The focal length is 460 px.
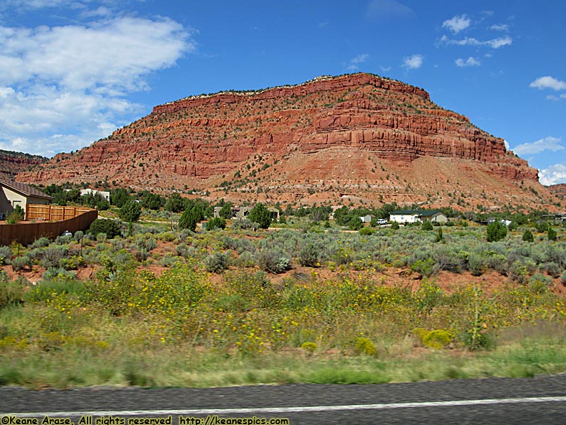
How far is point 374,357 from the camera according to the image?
6.82 m

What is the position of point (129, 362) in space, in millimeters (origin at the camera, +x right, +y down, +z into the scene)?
(-2006, 1955, 6027)

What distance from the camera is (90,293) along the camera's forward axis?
35.7 feet

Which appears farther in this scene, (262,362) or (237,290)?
(237,290)

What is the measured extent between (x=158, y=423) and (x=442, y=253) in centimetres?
2023

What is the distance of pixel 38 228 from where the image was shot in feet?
83.5

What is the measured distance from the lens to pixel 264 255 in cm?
2055

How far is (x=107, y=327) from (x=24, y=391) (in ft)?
10.4

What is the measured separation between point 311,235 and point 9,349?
92.1ft

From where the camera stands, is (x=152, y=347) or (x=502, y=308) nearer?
(x=152, y=347)

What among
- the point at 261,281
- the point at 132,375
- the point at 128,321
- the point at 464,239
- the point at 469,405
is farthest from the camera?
the point at 464,239

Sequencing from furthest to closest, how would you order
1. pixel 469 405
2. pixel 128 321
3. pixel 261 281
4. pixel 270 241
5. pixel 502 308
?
pixel 270 241 > pixel 261 281 > pixel 502 308 > pixel 128 321 > pixel 469 405

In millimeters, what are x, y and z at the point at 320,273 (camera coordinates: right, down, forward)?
(1553, 2527, 19188)

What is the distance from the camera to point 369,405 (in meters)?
4.62

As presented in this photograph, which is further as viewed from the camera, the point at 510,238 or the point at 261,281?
the point at 510,238

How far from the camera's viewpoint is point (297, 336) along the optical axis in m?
7.86

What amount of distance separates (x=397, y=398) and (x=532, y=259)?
69.8 feet

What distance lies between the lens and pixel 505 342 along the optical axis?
7.67 metres

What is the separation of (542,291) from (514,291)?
348cm

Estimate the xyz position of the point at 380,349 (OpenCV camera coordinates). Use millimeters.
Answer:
(1516, 2125, 7160)

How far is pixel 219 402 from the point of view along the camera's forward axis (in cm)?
466

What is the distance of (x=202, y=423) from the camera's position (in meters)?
4.15

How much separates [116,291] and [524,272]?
16118 millimetres
